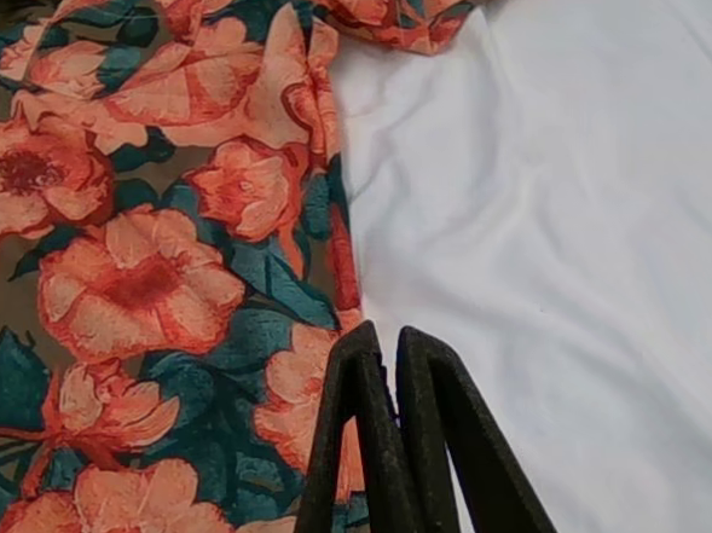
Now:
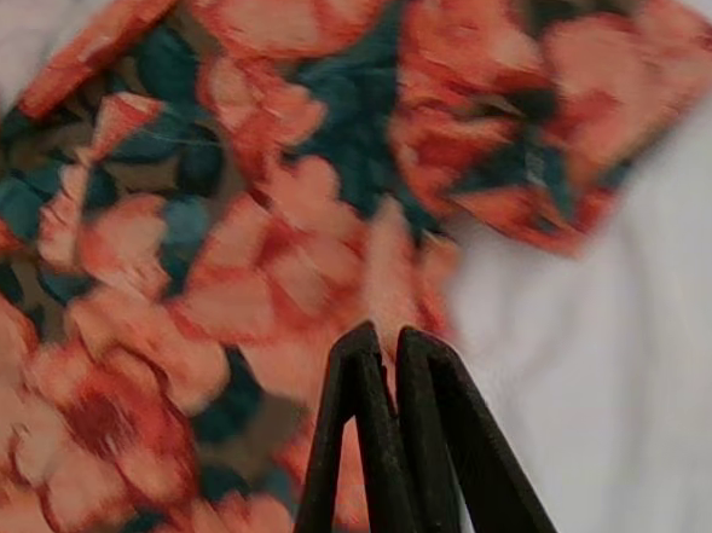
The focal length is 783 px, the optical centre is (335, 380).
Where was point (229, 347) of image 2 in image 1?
[150, 127]
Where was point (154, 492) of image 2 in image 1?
[72, 215]
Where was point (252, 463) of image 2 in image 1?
[163, 182]
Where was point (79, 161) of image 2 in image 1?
[39, 23]
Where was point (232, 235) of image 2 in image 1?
[160, 62]
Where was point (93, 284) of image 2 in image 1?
[39, 90]
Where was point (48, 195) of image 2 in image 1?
[11, 41]
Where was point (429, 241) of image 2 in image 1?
[315, 26]
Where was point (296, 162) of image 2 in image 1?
[214, 22]
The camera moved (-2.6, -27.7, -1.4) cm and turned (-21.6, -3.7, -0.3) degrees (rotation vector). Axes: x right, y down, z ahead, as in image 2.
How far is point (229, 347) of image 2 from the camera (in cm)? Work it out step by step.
Same point in image 1: (150, 127)
Lens distortion: small
Corrected for the turn = (150, 127) rotated by (21.6, 3.7, 0.3) degrees = (170, -259)
Parallax in y = -259 - 347 = -606 px
Pixels from centre = -259 - 380 = -639 px
Depth = (focal length * move down - pixels from centre * move ahead) / parallax = (783 * (-27.7) - (-639) * (-1.4)) / (-606) = (-21689.1 - 894.6) / (-606) = -22583.7 / (-606) = 37.3 cm
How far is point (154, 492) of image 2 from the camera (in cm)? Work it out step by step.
Same point in image 1: (72, 215)
Lens distortion: small
Corrected for the turn = (72, 215) rotated by (21.6, 3.7, 0.3) degrees = (90, -132)
Parallax in y = -132 - 492 = -624 px
Pixels from centre = -132 - 380 = -512 px
Depth = (focal length * move down - pixels from centre * move ahead) / parallax = (783 * (-27.7) - (-512) * (-1.4)) / (-624) = (-21689.1 - 716.8) / (-624) = -22405.9 / (-624) = 35.9 cm
